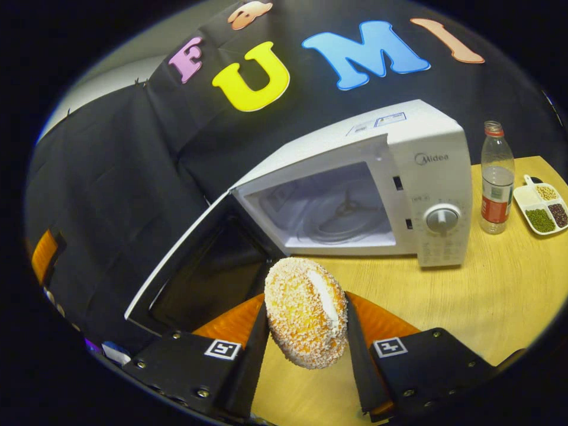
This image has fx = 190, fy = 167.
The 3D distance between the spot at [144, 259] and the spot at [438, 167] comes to 134 centimetres.
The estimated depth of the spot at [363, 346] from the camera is 6 centimetres.
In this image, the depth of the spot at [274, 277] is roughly 13 centimetres.
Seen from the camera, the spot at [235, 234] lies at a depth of 37 centimetres.
